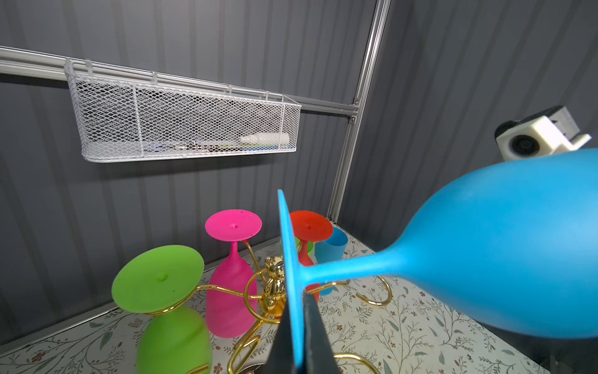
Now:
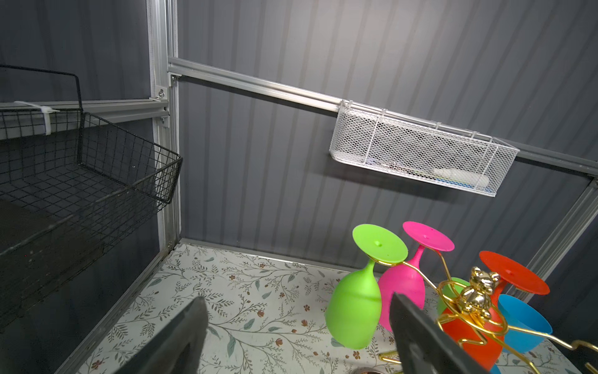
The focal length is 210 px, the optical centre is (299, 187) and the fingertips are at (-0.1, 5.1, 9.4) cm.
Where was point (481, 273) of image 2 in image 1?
[274, 260]
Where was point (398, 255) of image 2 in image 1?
[187, 284]
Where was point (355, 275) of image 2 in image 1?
[153, 331]
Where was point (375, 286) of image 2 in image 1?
[186, 323]
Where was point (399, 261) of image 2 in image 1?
[189, 292]
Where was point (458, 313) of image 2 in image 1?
[262, 317]
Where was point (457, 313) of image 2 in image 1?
[262, 317]
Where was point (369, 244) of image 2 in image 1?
[150, 283]
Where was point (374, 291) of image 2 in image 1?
[186, 330]
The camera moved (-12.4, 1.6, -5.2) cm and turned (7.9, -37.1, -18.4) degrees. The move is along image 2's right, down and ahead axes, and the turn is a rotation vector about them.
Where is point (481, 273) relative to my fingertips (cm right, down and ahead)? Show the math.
Same point in image 1: (274, 260)
Lens distortion: small
With the camera's turn undone = (274, 260) rotated by (-7.9, 37.1, 18.4) degrees = (388, 315)
Parallax in x = 388 − 481 = -93 px
Pixels from centre = 388 − 299 = 89 px
Depth = (focal length × move right − pixels from centre × move ahead) ÷ parallax = (210 × (-12.4) − 89 × (-5.2)) ÷ (-93) = (-2604 − (-462.8)) ÷ (-93) = -2141.2 ÷ (-93) = 23.0 cm
Right of the camera ≈ 20.1 cm
Down from the camera ≈ 8.9 cm
Offset = (right, down, depth) − fingertips = (20.1, 8.9, 23.0) − (-0.1, 5.1, 9.4) = (20.2, 3.8, 13.6) cm
Is that point where the fingertips would close? no
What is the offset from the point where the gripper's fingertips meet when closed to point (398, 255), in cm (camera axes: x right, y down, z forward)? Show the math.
Same point in image 1: (187, 284)
Lens distortion: small
With the camera's turn undone = (187, 284) rotated by (-7.9, 37.1, 18.4) degrees = (302, 287)
Parallax in x = 302 − 398 = -96 px
Pixels from centre = 302 − 299 = 3 px
Depth = (focal length × move right − pixels from centre × move ahead) ÷ parallax = (210 × (-12.4) − 3 × (-5.2)) ÷ (-96) = (-2604 − (-15.6)) ÷ (-96) = -2588.4 ÷ (-96) = 27.0 cm
Right of the camera ≈ 12.7 cm
Down from the camera ≈ 8.1 cm
Offset = (right, down, depth) − fingertips = (12.7, 8.1, 27.0) − (-0.1, 5.1, 9.4) = (12.8, 3.0, 17.6) cm
Is that point where the fingertips would close? no
